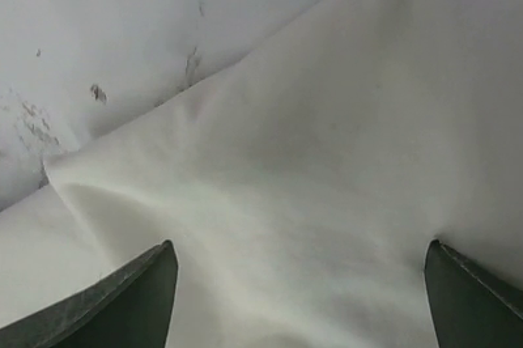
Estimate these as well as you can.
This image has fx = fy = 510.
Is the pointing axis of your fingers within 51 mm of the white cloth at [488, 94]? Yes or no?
no
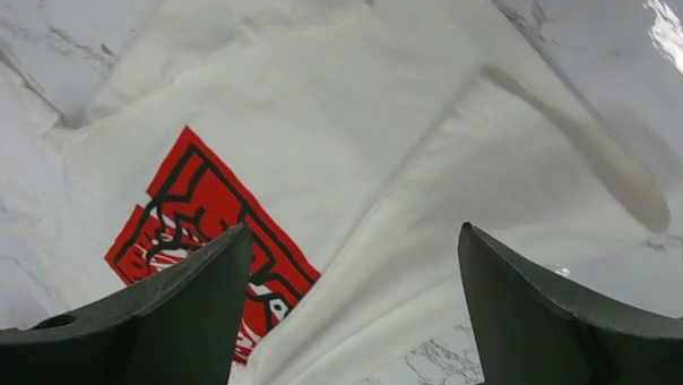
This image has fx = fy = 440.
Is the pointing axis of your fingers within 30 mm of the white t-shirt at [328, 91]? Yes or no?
no
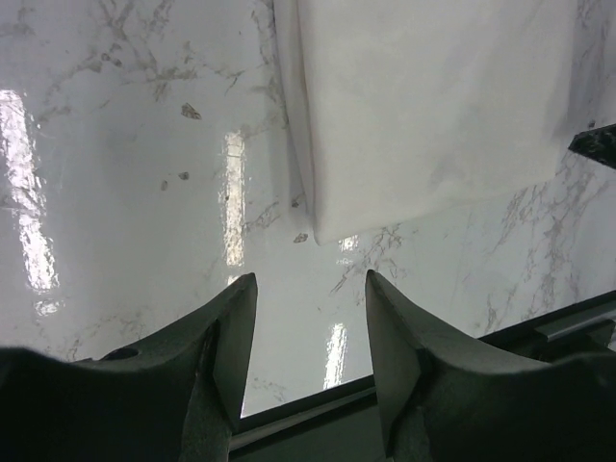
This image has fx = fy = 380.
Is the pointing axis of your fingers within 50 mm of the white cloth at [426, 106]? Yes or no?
no
